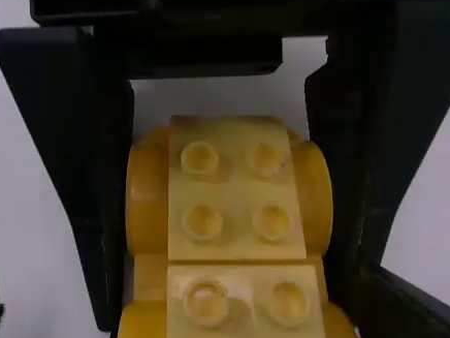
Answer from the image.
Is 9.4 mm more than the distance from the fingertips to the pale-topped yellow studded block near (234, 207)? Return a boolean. false
